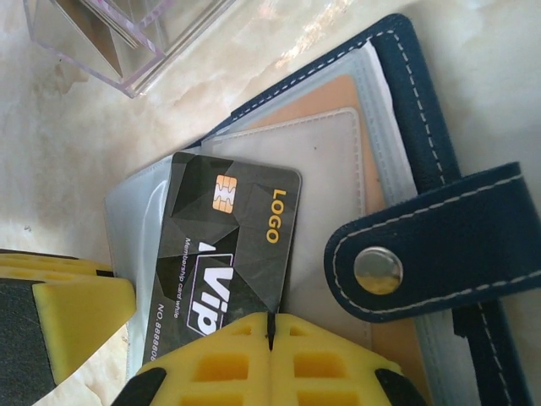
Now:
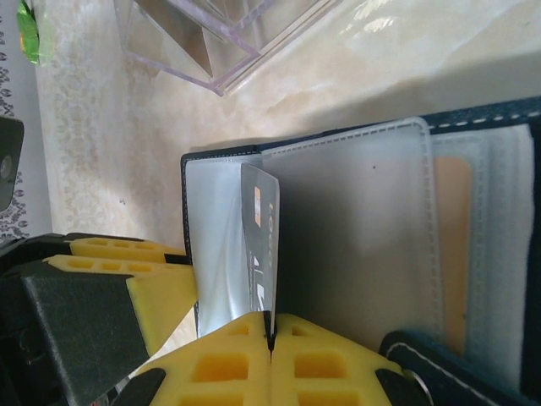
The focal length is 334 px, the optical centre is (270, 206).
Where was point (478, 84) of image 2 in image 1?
[323, 54]
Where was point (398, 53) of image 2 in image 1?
[270, 41]
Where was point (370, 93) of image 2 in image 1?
[253, 74]
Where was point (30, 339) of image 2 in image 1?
out of view
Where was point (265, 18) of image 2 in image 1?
[168, 27]
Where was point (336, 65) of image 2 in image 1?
[226, 57]
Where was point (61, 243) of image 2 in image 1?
out of view
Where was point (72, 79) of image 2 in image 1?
out of view
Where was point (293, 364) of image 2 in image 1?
on the gripper
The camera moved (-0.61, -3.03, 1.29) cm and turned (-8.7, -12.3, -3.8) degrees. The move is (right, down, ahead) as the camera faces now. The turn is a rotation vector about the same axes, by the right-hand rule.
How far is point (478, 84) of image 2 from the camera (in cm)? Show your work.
Match in image 1: (323, 54)
Lens distortion: small
Corrected for the turn = (323, 54) rotated by (8.7, 12.3, 3.8) degrees = (423, -18)
Shift in y = -18 − 84 = -102 px
Pixels from centre = -18 − 206 = -224 px
Depth = (focal length × move down − pixels from centre × move ahead) / shift = (334 × (-3.03) − (-224) × 1.29) / (-102) = (-1012.02 − (-288.96)) / (-102) = -723.06 / (-102) = 7.1 cm
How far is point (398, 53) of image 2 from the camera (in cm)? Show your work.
Match in image 1: (270, 41)
Lens distortion: small
Corrected for the turn = (270, 41) rotated by (8.7, 12.3, 3.8) degrees = (361, -31)
Shift in y = -31 − 53 = -84 px
Pixels from centre = -31 − 206 = -237 px
Depth = (focal length × move down − pixels from centre × move ahead) / shift = (334 × (-3.03) − (-237) × 1.29) / (-84) = (-1012.02 − (-305.73)) / (-84) = -706.29 / (-84) = 8.4 cm
